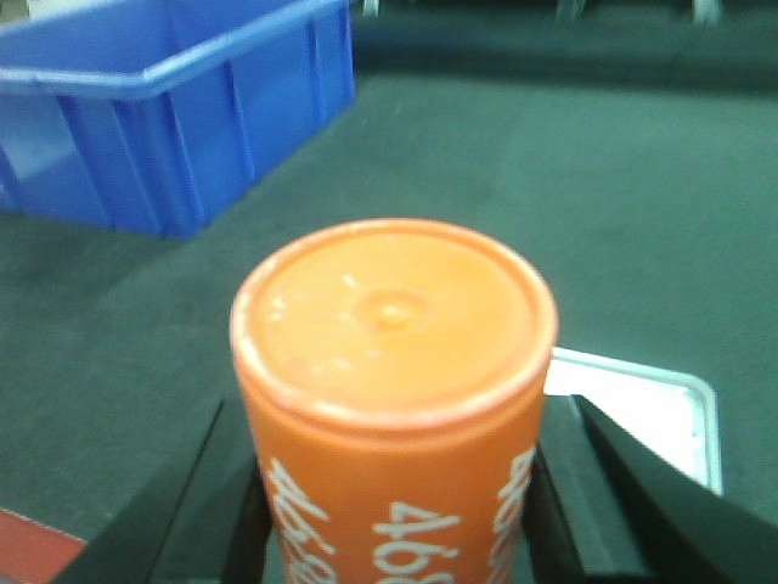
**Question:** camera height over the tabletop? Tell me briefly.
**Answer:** It's 32.2cm up.

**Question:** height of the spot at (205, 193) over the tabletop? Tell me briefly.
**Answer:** It's 3.7cm up.

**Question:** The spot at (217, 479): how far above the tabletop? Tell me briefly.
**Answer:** It's 24.9cm up.

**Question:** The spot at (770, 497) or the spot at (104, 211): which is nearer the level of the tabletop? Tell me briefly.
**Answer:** The spot at (770, 497) is lower.

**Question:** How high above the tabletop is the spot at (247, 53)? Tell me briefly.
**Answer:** It's 14.4cm up.

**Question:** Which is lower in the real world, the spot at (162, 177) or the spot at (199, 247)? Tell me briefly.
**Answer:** The spot at (199, 247) is lower.

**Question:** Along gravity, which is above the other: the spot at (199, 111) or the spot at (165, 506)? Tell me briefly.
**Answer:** The spot at (165, 506) is higher.

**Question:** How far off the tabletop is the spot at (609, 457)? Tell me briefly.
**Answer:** Its height is 24.7cm.

